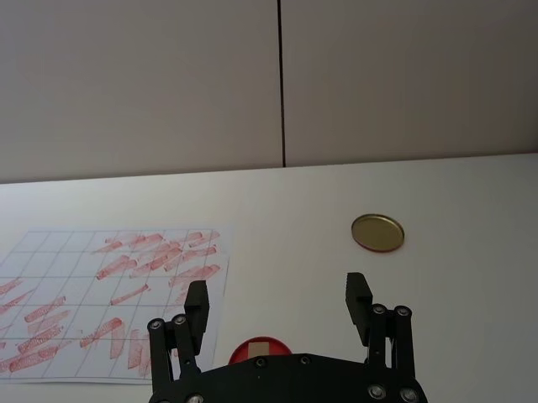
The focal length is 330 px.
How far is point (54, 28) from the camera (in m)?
0.41
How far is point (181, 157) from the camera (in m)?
0.56
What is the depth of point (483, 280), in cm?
37.7
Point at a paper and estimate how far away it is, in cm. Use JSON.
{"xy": [82, 293], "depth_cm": 38.6}
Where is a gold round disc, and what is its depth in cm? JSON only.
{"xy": [378, 232], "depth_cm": 43.4}
